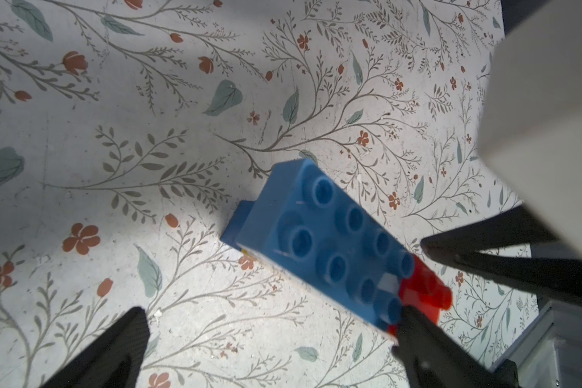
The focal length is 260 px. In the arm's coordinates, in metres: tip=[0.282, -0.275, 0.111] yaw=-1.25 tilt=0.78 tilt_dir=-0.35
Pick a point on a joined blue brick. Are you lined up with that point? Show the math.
Joined blue brick: at (305, 227)
Where the gripper would land if lowered straight down: (197, 266)
Gap right in the picture ≈ -0.004 m
Gap up in the picture ≈ 0.033 m
Picture right, in the arm's axes = (cos(yaw), sin(yaw)) = (cos(-1.25), sin(-1.25)) = (0.315, -0.949)
Picture up, in the arm's axes = (-sin(yaw), cos(yaw)) = (0.949, 0.315)
Move = gap right * picture right + gap up * picture up = -0.004 * (0.315, -0.949) + 0.033 * (0.949, 0.315) = (0.030, 0.014) m
Target = tip + move = (0.282, -0.275) + (0.030, 0.014) = (0.312, -0.261) m
Distance to move = sqrt(0.030^2 + 0.014^2) = 0.033 m
Lined up (within 0.02 m)? 0.033 >= 0.02, so no
